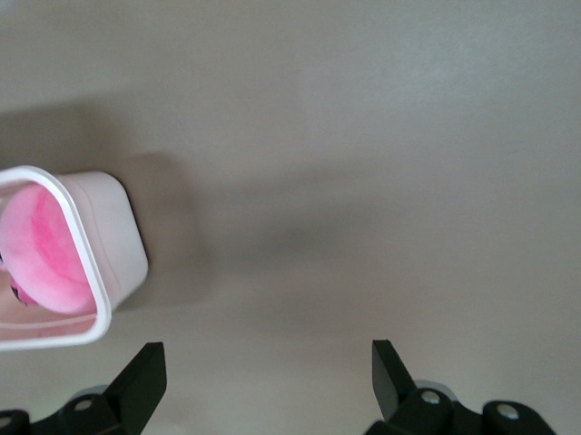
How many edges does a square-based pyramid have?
Eight edges
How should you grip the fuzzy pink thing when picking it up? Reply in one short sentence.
Close the fingers gently around it, since it looks soft and could be squashed.
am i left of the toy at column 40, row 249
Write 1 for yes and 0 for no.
0
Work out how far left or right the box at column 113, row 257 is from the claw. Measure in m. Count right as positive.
-0.229
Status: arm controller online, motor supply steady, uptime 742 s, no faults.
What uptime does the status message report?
742 s
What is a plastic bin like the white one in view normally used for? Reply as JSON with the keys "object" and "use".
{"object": "white bin", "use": "holding and storing small items"}
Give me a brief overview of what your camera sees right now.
A white container with a fuzzy pink object inside sits at the left edge of the view, partly cut off. The rest of the plain, light greyish surface is empty apart from some soft shadows. Two black gripper fingers show along the bottom.
